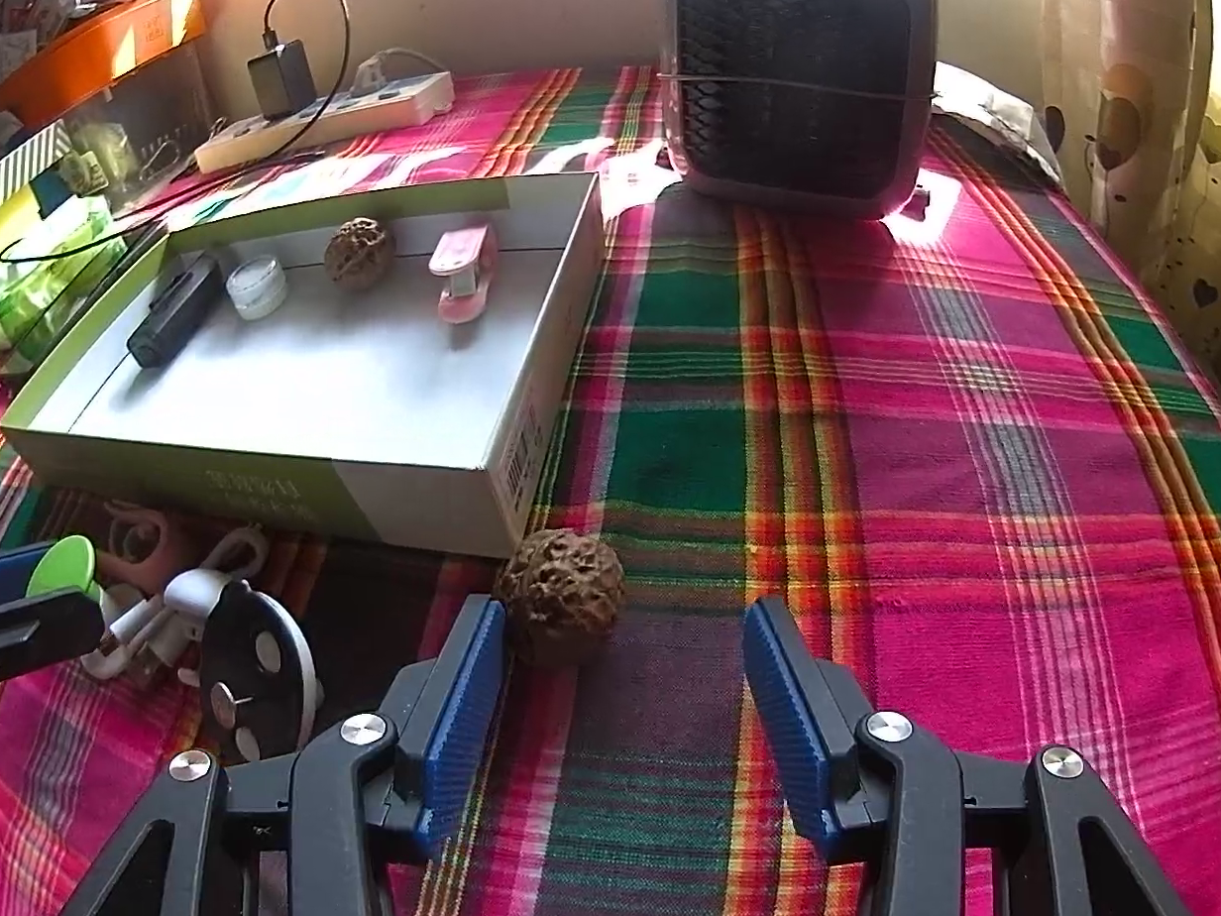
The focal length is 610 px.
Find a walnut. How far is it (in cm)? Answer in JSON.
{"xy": [560, 590], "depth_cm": 12.0}
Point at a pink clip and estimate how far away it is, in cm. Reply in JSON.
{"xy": [466, 255], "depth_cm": 19.7}
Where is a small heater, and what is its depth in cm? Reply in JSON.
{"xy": [802, 36], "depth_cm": 18.7}
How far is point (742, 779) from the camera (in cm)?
11.0
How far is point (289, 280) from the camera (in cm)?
25.0
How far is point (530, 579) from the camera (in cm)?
12.3
